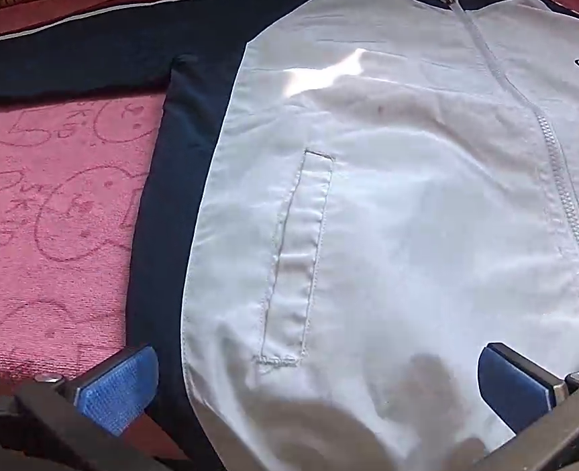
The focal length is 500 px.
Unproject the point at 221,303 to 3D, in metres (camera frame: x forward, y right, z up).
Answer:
(0.203, -0.028, -0.028)

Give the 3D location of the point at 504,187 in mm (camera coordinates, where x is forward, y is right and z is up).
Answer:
(239, 110, 24)

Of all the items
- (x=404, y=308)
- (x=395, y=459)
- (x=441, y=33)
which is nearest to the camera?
(x=395, y=459)

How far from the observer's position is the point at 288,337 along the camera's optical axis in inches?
7.48

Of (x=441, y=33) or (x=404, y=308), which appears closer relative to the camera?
(x=404, y=308)

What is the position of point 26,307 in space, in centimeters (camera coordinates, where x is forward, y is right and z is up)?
(21.9, -12.9, -3.5)

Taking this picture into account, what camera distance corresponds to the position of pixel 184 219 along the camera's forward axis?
240mm

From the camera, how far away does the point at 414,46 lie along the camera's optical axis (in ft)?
1.193

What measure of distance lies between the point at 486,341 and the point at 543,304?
0.111 feet

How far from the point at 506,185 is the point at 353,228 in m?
0.088

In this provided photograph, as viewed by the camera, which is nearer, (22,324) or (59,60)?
(22,324)

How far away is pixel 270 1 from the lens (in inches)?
17.21

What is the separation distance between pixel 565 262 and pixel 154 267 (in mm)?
186

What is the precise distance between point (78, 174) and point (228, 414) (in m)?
0.181

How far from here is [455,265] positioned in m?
0.203

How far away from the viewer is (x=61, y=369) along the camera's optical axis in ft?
0.645

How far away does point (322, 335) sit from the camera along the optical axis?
18.8 centimetres

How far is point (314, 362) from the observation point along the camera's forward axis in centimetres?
18.1

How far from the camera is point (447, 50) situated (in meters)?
0.359

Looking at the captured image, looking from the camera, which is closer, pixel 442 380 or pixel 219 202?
pixel 442 380

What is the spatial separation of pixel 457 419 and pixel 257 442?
0.242 feet

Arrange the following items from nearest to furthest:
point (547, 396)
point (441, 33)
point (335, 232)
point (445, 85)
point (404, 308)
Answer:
point (547, 396) < point (404, 308) < point (335, 232) < point (445, 85) < point (441, 33)

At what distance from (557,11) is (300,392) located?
47.5cm
